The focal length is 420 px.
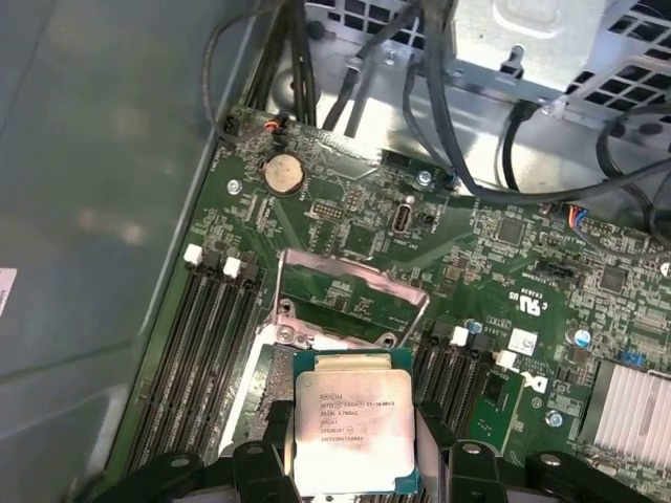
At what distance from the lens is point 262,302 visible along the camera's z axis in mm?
217

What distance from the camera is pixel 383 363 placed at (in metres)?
0.158

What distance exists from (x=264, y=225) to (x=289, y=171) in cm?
3.1

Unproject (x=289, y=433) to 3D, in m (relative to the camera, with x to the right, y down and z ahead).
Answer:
(-0.014, 0.056, 0.131)

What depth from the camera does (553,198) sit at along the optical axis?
209mm

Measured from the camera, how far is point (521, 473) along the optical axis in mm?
109

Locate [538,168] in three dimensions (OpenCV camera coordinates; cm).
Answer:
(11.6, -5.0, 23.3)

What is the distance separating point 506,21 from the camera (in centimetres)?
14.1

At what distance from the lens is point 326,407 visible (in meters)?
0.152

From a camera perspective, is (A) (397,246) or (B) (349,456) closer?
(B) (349,456)

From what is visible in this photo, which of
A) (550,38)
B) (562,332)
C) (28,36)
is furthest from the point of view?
(562,332)

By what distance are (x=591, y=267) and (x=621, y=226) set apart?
27 millimetres

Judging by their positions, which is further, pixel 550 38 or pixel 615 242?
pixel 615 242

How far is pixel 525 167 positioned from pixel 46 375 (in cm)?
24.6

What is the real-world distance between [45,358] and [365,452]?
0.383 ft

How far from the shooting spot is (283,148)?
0.223 metres

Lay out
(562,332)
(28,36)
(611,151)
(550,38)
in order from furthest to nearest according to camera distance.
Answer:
(611,151), (562,332), (550,38), (28,36)

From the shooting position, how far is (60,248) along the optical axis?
0.133 m

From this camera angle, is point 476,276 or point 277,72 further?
point 277,72

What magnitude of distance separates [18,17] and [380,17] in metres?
0.172

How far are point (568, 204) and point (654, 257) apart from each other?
0.193 feet

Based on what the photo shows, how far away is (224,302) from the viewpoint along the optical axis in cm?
21.4

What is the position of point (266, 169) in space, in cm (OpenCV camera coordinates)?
(-3.4, -4.5, 21.7)
